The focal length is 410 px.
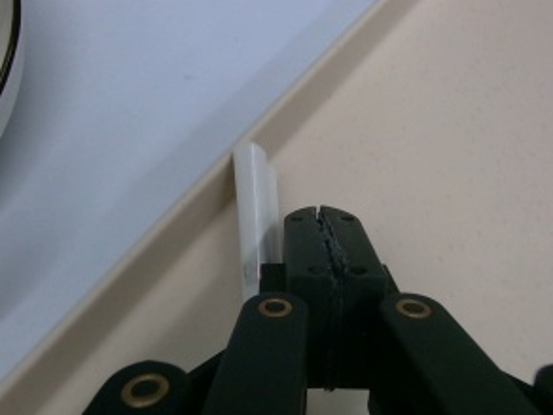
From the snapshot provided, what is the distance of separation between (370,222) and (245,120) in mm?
55

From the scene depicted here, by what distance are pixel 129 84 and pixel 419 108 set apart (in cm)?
10.2

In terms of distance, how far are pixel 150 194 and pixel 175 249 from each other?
0.078 ft

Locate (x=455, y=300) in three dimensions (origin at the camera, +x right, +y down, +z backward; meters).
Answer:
(0.051, 0.026, -0.114)

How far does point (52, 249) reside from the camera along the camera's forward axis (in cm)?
12.3

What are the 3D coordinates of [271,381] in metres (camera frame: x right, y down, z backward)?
(-0.001, 0.020, -0.047)

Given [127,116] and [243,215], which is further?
[127,116]

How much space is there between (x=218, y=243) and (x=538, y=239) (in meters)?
0.096

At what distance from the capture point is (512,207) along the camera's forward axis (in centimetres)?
12.6

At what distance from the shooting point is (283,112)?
0.130 metres

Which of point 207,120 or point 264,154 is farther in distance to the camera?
point 207,120

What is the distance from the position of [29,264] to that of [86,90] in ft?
0.209

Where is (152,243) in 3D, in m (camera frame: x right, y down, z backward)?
(-0.034, 0.010, -0.112)

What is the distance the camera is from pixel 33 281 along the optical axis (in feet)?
0.390

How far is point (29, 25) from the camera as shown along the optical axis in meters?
0.157

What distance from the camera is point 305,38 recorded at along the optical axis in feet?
0.514

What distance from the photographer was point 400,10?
15.4cm

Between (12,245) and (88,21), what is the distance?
0.090 metres

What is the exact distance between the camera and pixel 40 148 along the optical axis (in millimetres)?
136

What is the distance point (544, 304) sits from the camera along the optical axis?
0.114m
